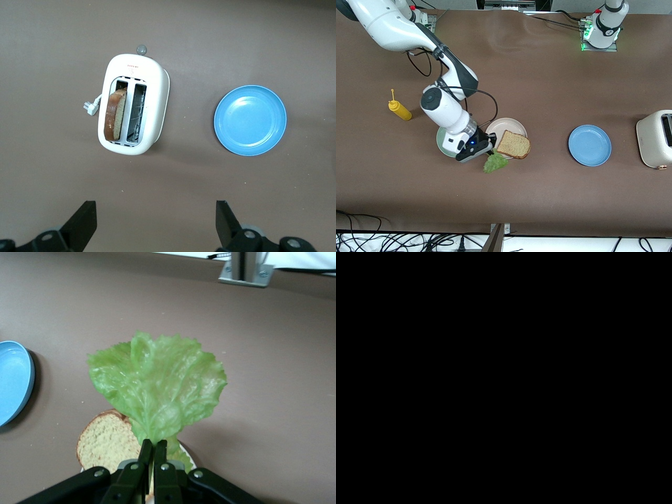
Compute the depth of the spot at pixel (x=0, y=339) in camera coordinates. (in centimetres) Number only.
51.2
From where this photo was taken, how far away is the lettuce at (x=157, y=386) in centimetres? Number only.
14.9
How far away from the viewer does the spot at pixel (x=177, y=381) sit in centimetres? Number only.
15.1
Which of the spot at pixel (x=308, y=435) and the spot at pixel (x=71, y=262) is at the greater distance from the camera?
spot at pixel (x=71, y=262)
